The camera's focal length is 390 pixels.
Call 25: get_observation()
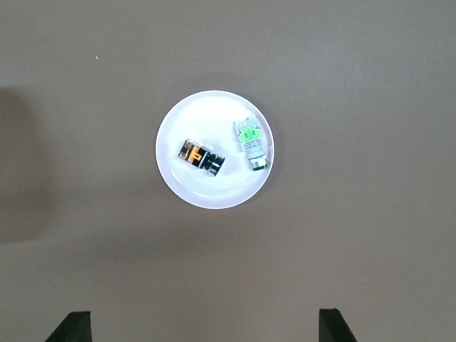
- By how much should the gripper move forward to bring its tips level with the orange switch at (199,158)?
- That'd be 42.8 centimetres.
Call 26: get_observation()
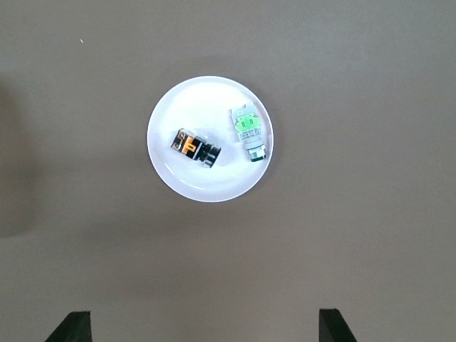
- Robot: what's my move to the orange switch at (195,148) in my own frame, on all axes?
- Move the gripper 3.4 centimetres to the left, 5.4 centimetres up and 39.3 centimetres forward.
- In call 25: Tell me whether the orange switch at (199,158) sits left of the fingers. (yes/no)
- yes
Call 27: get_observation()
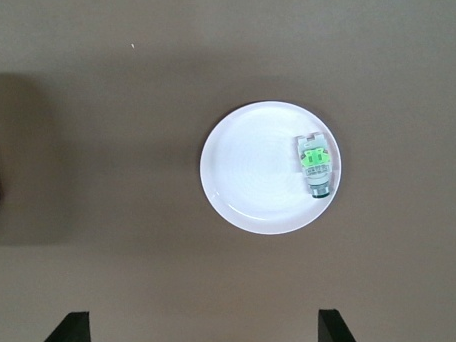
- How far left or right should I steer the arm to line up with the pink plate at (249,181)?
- I'd say 4.1 centimetres to the right.
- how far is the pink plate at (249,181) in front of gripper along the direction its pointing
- 37.1 centimetres or so.
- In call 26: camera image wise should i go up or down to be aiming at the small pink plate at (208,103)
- Looks like up.
